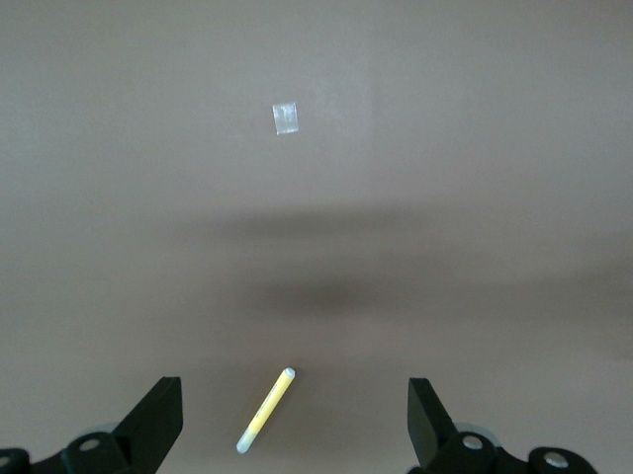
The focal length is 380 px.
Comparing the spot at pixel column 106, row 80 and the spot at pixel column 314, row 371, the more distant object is the spot at pixel column 314, row 371.
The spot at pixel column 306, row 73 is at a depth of 0.395 m.
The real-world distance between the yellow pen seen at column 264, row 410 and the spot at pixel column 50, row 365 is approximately 0.271 m.
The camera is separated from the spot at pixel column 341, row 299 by 0.451 m.
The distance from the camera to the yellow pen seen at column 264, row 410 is 0.472 m.
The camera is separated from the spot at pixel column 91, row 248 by 0.437 m.
